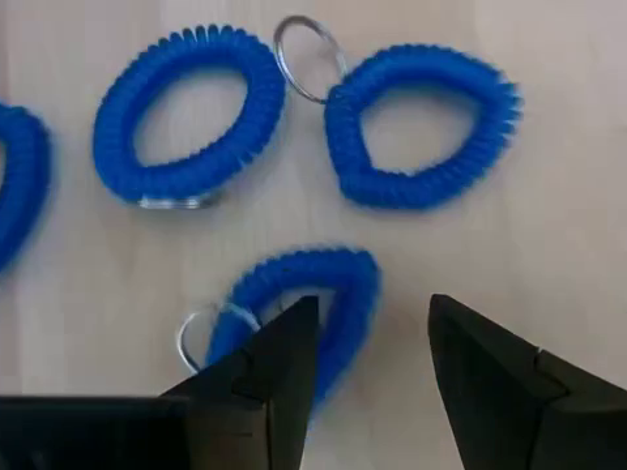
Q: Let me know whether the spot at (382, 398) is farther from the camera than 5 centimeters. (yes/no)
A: yes
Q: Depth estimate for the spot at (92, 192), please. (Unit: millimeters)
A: It's about 120 millimeters away.
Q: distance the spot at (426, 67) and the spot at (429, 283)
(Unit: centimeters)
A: I get 6 centimeters.
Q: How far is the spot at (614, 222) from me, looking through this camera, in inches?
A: The spot at (614, 222) sits about 4 inches away.
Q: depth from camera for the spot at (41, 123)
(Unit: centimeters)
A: Estimated at 12 centimeters.
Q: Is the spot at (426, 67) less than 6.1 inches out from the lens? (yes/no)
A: yes
